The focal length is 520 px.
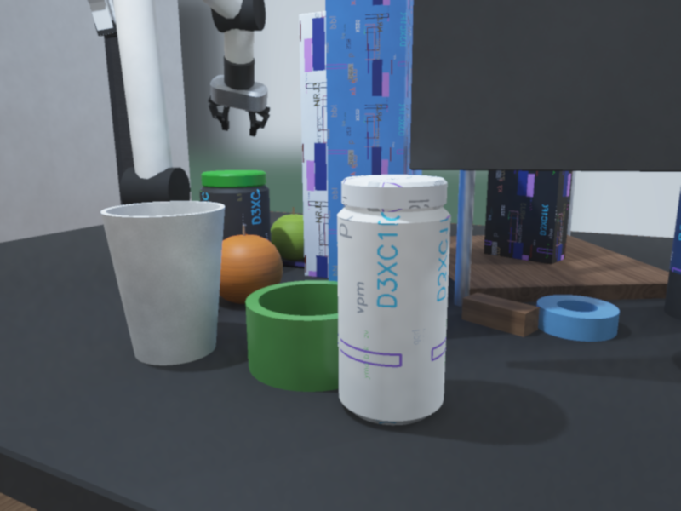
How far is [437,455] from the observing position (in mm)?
267

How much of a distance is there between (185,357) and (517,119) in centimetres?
27.5

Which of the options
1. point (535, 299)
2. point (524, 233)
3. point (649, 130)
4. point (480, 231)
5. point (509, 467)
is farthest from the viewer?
point (480, 231)

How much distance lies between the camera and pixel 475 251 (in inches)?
26.21

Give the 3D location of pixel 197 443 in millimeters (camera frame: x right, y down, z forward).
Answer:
(-76, 100, 278)

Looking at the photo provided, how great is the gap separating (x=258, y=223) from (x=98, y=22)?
13.57 inches

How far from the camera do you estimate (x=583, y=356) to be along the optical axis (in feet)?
1.26

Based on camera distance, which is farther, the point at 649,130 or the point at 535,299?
the point at 535,299

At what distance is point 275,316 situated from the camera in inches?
13.05

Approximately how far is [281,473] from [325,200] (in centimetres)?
37.0

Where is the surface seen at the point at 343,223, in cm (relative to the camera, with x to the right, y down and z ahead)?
(0.2, -1.7, 28.1)

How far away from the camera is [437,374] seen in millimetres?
294

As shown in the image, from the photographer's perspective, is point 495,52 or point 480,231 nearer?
point 495,52

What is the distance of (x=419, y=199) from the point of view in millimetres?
265

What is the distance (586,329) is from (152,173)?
48.6 centimetres

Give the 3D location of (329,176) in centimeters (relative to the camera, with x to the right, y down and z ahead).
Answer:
(-0.9, -6.0, 39.5)

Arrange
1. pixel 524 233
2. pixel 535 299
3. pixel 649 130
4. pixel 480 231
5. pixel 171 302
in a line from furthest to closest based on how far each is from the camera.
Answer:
1. pixel 480 231
2. pixel 524 233
3. pixel 535 299
4. pixel 171 302
5. pixel 649 130

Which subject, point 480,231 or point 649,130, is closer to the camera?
point 649,130

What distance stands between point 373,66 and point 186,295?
0.682ft

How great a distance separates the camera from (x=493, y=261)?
0.61 metres

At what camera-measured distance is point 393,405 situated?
0.28 meters

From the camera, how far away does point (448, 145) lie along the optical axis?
1.069ft

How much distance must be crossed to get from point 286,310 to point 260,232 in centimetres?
19.7
